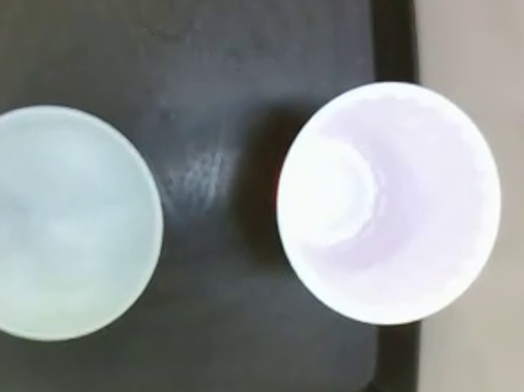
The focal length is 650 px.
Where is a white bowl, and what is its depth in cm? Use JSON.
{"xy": [47, 221], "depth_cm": 35.3}
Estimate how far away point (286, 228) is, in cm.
25.0
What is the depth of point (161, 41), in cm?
34.1
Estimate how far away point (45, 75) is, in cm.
34.2
